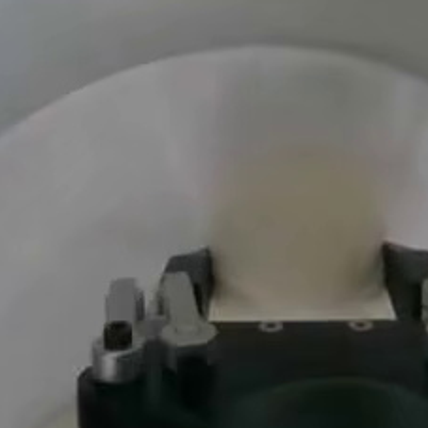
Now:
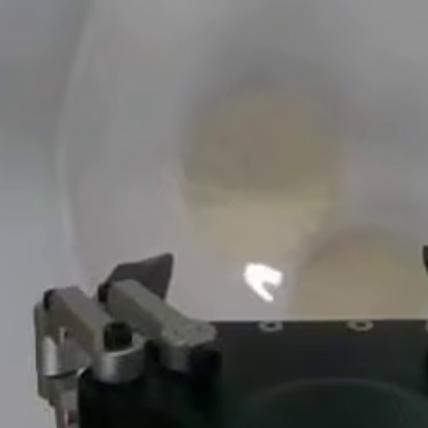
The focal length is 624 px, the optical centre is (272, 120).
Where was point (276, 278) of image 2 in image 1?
out of view
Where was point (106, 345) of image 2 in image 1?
on the gripper
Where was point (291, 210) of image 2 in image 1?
out of view
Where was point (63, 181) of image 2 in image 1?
out of view
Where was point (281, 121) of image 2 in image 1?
hidden
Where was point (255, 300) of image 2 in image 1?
out of view
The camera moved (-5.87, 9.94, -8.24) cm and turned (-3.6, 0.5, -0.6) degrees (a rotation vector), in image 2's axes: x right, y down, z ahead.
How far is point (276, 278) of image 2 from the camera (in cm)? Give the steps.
Same point in image 1: out of view, so can't triangulate
Depth by eye ≈ 32.6 cm
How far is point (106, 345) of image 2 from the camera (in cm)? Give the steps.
Same point in image 1: it moves with the camera, so can't triangulate
Depth by eye ≈ 14.6 cm
